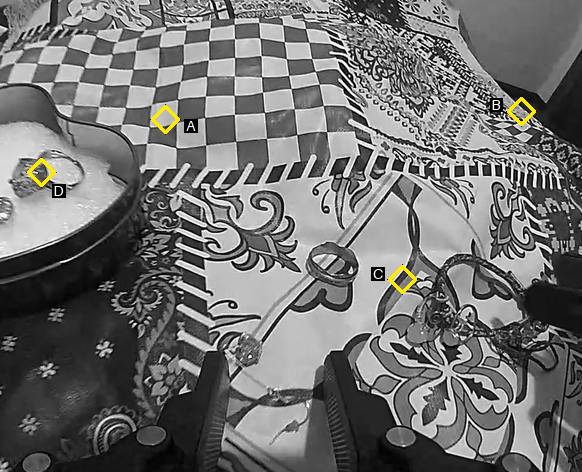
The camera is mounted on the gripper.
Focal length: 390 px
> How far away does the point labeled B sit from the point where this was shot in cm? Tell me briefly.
48.8 cm.
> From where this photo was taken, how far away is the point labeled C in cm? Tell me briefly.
Roughly 16.3 cm from the viewpoint.
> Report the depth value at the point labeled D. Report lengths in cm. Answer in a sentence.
It's about 12.1 cm away.
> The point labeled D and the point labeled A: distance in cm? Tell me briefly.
roughly 7.6 cm
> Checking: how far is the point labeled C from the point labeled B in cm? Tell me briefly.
Around 48.8 cm.
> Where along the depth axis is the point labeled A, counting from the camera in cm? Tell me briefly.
Somewhere near 18.3 cm.
